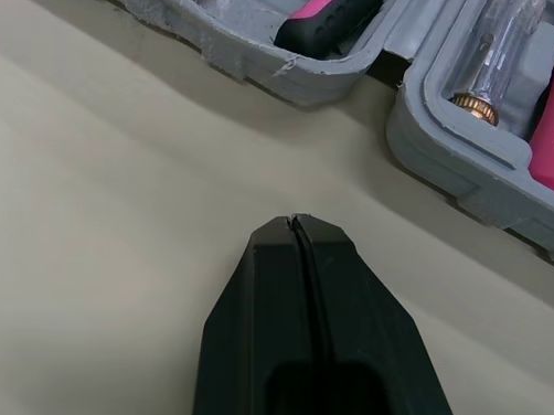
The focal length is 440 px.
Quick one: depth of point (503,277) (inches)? 4.4 inches
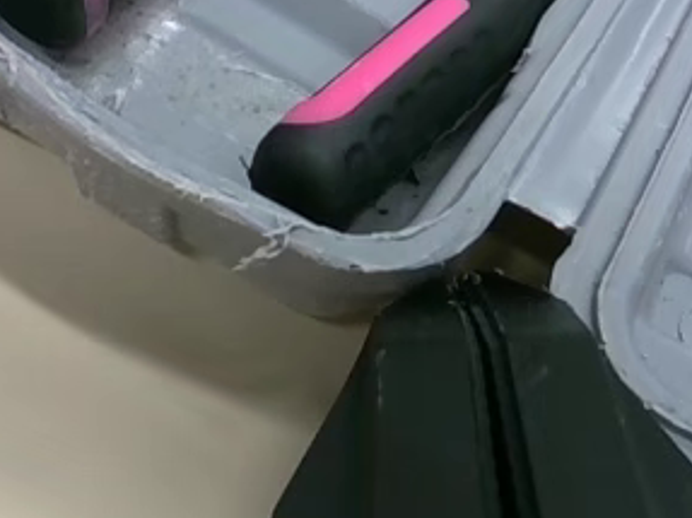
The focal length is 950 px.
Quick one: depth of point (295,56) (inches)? 4.7 inches
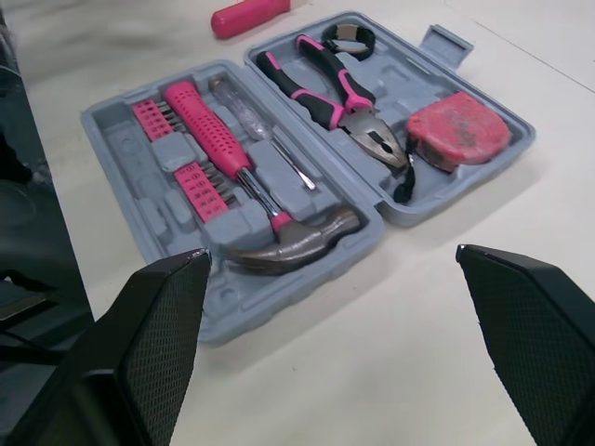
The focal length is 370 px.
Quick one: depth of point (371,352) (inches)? 7.5 inches
